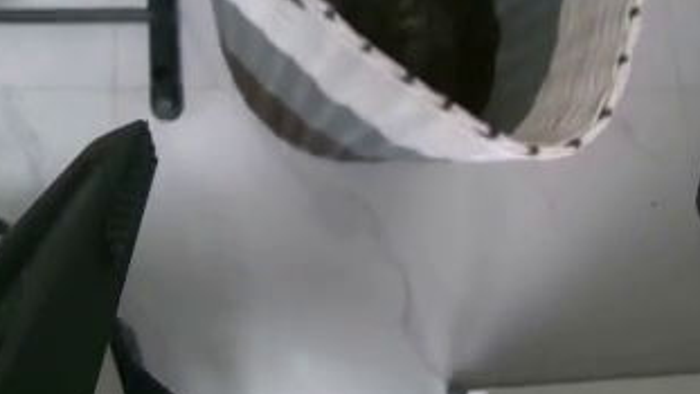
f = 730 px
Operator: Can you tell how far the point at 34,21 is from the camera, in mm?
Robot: about 933 millimetres
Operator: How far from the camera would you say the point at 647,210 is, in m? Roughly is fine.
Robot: about 1.05 metres
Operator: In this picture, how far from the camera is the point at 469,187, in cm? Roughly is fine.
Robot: about 100 centimetres
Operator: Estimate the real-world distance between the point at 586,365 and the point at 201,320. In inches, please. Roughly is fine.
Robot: about 20 inches
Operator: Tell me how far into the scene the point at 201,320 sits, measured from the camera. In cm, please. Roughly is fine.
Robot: about 92 centimetres
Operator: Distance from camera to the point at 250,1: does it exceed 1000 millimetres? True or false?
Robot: false
